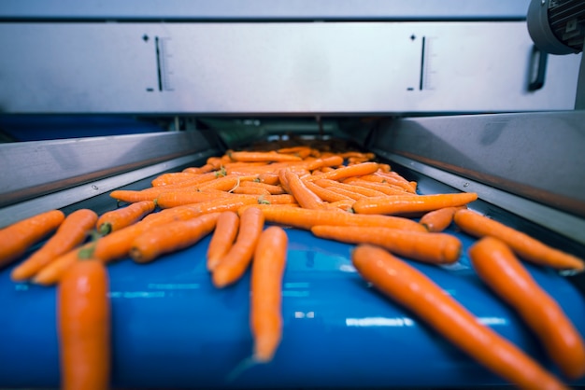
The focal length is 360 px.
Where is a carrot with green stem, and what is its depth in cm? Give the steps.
Location: (332, 217)
Endpoints: (238, 212), (425, 230)
Size in the image = √((425 - 238)² + (230 - 212)²) = 188 px
Actual size ≈ 19.0 cm
Depth = focal length × actual size / size in the image = 360 × 19.0 / 188 = 36.4 cm
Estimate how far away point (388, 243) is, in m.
0.302
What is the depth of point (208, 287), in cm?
26.6
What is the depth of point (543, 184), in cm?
34.9
